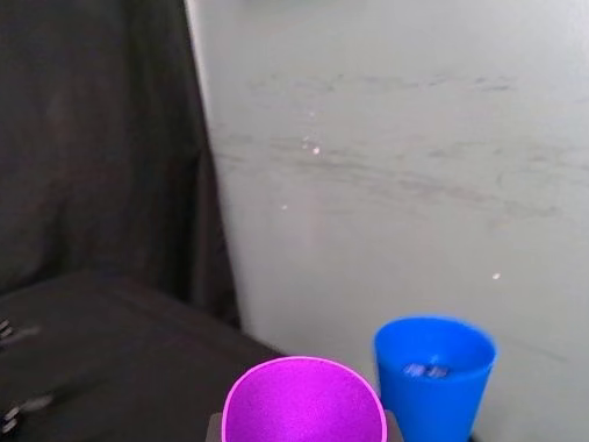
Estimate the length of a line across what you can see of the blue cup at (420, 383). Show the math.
Real size ≈ 5.3 cm
Edges: (378, 369), (479, 403)
Size in pixels = √((479 − 378)² + (403 − 369)²) = 107 px
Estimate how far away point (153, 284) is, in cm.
94.2
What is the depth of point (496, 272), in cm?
61.3
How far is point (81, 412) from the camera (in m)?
0.49
